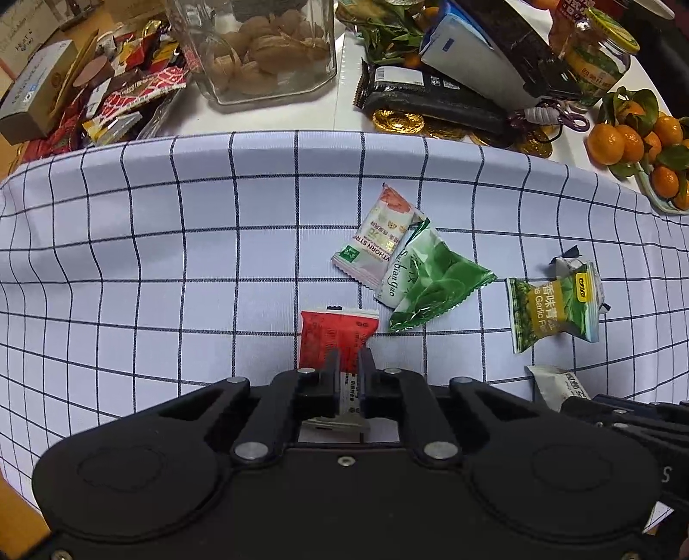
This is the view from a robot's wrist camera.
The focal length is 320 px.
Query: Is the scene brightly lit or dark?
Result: Brightly lit
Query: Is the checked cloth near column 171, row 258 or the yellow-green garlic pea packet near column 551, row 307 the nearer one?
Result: the yellow-green garlic pea packet
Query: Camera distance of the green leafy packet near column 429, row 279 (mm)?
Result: 174 millimetres
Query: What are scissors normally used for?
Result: Cutting things
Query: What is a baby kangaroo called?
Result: A joey
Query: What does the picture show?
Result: A black robot gripper is over a white checked cloth with small snack packets on it, with oranges, a glass jar and more snacks behind.
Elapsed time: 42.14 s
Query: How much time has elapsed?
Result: The elapsed time is 42.14 s.
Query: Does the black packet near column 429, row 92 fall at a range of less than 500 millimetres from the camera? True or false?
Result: true
